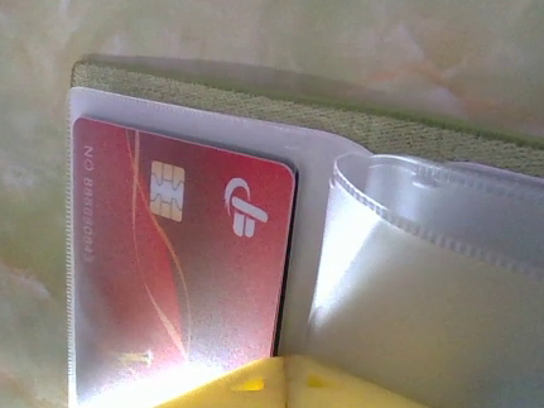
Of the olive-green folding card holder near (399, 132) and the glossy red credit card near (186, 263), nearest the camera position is the olive-green folding card holder.
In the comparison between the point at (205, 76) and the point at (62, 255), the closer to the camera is the point at (205, 76).
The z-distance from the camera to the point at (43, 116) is 127 mm.
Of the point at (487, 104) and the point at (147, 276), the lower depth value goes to the point at (487, 104).
